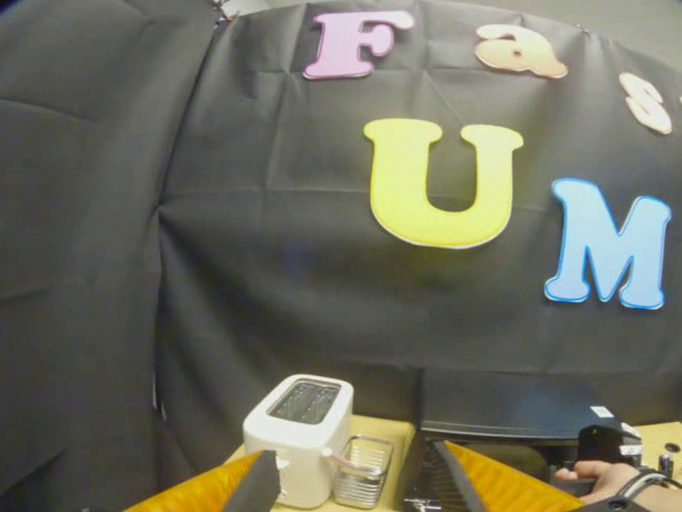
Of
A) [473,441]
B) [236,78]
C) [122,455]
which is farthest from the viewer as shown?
[236,78]

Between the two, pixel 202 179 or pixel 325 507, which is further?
pixel 202 179

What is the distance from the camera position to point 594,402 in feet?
1.321

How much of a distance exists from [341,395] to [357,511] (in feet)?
0.730

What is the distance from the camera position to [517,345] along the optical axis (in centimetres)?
64.6

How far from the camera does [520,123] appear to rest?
2.147 feet

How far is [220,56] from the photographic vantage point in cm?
79.8

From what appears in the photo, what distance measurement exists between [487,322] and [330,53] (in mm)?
866

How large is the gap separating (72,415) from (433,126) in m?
1.054

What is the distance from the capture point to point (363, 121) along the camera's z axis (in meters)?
0.731

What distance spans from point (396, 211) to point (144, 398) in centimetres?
77.9

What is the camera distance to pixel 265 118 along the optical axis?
2.542 feet

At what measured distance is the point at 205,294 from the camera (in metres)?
0.790

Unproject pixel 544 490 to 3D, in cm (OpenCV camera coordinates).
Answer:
(7.0, 8.6, 7.2)

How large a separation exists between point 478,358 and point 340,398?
34.8 cm

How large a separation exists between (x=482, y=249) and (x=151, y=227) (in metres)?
0.768

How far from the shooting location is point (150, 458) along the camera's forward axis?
2.080ft

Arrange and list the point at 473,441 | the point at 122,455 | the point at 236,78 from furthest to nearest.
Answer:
1. the point at 236,78
2. the point at 122,455
3. the point at 473,441

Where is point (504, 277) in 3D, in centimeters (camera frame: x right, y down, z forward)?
(34.6, 4.2, 65.7)

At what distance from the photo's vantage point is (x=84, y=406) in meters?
0.497

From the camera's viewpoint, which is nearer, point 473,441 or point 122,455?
point 473,441

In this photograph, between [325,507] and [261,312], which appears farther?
[261,312]

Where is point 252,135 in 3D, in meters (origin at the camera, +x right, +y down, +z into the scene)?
(-0.217, -0.347, 0.778)
